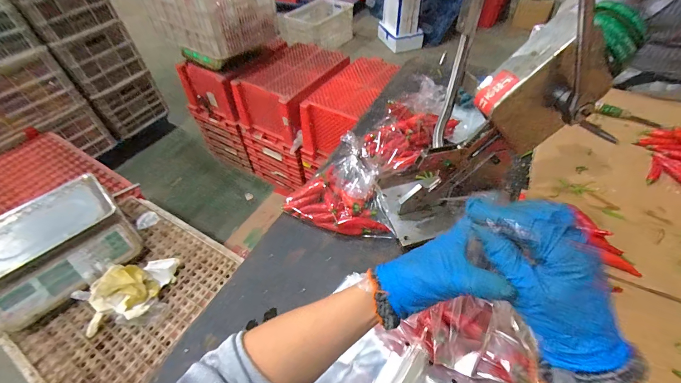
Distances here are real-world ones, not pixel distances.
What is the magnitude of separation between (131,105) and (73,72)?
353 millimetres

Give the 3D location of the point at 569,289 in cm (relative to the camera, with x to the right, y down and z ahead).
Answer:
(15.6, 6.7, 20.8)

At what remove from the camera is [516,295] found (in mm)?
226

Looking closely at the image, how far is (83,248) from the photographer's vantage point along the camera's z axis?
0.784 meters

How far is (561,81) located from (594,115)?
0.492 metres

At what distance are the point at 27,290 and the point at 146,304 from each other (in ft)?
0.882

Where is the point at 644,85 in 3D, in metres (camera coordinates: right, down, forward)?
(0.843, -0.294, 0.846)

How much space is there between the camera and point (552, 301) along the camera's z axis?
21.2 cm

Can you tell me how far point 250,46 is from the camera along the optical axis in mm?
1490

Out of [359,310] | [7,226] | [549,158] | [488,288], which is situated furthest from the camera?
[7,226]

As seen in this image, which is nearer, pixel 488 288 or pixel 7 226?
pixel 488 288

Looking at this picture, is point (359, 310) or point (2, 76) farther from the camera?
point (2, 76)

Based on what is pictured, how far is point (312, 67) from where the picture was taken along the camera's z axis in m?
1.541

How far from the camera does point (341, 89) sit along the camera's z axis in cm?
140.5

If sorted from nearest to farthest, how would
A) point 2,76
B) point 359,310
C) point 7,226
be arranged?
1. point 359,310
2. point 7,226
3. point 2,76

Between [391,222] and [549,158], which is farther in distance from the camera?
[549,158]

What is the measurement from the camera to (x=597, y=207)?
63.1cm

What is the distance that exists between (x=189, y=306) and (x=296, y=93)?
38.87 inches

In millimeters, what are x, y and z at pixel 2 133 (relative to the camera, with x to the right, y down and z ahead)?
(-1571, -270, 1419)

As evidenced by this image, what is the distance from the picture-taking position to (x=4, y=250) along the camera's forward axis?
78.7 centimetres

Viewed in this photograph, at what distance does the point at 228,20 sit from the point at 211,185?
0.948 metres

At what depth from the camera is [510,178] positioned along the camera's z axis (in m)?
0.709

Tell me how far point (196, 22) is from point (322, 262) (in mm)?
1299
